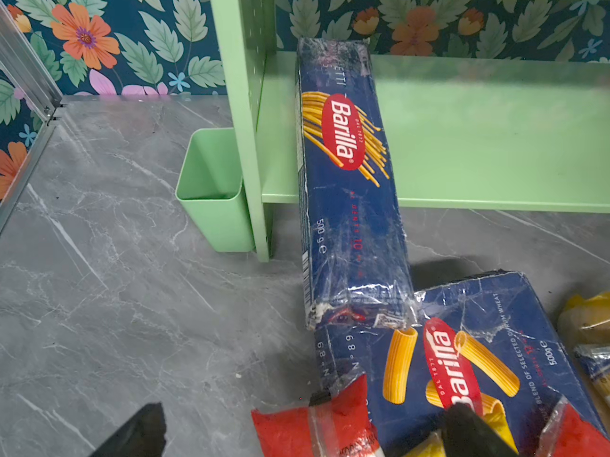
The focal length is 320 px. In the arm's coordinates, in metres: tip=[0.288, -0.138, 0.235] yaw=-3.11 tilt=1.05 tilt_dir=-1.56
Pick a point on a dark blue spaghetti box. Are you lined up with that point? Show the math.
Dark blue spaghetti box: at (350, 229)
Going straight down, the gripper lands at: (298, 447)
Error right in the image ≈ 0.030 m
Error up in the image ≈ 0.105 m
Image right, in the arm's axes = (cos(yaw), sin(yaw)) = (cos(-3.11), sin(-3.11)) = (-1.000, -0.032)
Image up, in the arm's axes = (-sin(yaw), cos(yaw)) = (0.032, -1.000)
Move = error right × image right + error up × image up = 0.030 × (-1.000, -0.032) + 0.105 × (0.032, -1.000) = (-0.027, -0.106) m
Goal = tip + move = (0.288, -0.138) + (-0.027, -0.106) = (0.261, -0.244) m
Length of the move = √((-0.027)² + (-0.106)²) = 0.109 m
Lined up (within 0.02 m)? 0.109 ≥ 0.02, so no
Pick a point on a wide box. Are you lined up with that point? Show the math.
Wide box: at (455, 362)
Going straight down, the gripper lands at: (298, 447)
Error right in the image ≈ 0.130 m
Error up in the image ≈ 0.056 m
Image right, in the arm's axes = (cos(yaw), sin(yaw)) = (cos(-3.11), sin(-3.11)) = (-1.000, -0.032)
Image up, in the arm's axes = (-sin(yaw), cos(yaw)) = (0.032, -1.000)
Move = error right × image right + error up × image up = 0.130 × (-1.000, -0.032) + 0.056 × (0.032, -1.000) = (-0.128, -0.060) m
Goal = tip + move = (0.288, -0.138) + (-0.128, -0.060) = (0.160, -0.198) m
Length of the move = √((-0.128)² + (-0.060)²) = 0.141 m
Lined up (within 0.02 m)? 0.141 ≥ 0.02, so no
